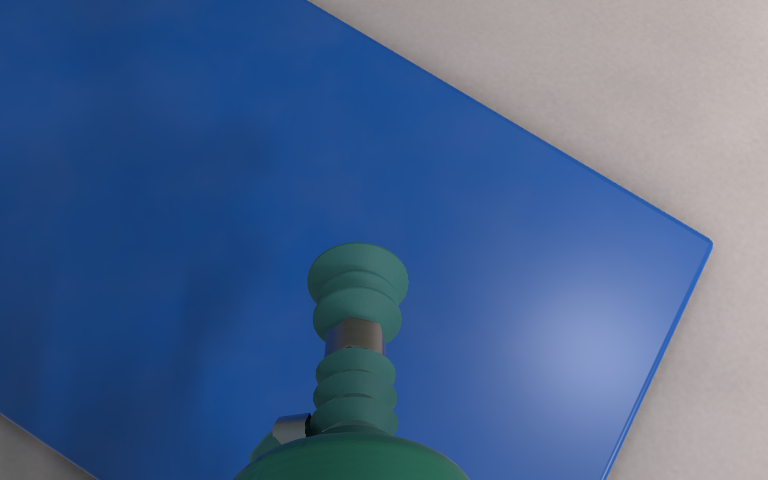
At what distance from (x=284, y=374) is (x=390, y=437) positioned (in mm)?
164

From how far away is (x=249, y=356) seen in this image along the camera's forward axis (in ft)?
0.74

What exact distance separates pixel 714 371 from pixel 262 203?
243 millimetres

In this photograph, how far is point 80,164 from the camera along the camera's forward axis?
0.780ft

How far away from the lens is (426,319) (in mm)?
233

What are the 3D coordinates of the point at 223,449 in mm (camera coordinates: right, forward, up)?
(-69, 215, -90)

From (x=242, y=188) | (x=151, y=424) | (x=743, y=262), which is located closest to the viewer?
(x=151, y=424)

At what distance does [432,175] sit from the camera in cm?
24.8

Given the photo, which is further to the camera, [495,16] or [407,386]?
[495,16]

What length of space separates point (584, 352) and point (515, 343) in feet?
0.11

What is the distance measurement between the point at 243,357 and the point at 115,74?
0.504 ft

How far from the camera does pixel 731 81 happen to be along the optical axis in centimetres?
29.5

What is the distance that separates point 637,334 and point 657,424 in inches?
2.00

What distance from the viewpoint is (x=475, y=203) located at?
0.810 feet

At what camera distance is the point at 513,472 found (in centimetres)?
22.1

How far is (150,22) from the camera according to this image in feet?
0.84

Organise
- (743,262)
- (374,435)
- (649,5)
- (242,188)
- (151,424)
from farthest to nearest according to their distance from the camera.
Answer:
(649,5), (743,262), (242,188), (151,424), (374,435)

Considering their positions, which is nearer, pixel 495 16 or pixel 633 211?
pixel 633 211

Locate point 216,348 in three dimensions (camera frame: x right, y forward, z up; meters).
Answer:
(-0.075, 0.224, -0.048)

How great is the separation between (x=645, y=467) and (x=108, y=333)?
0.853ft

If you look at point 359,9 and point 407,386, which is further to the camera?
point 359,9

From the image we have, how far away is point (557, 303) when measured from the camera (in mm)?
239

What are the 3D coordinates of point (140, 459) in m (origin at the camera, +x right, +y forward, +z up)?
(-0.103, 0.212, -0.093)
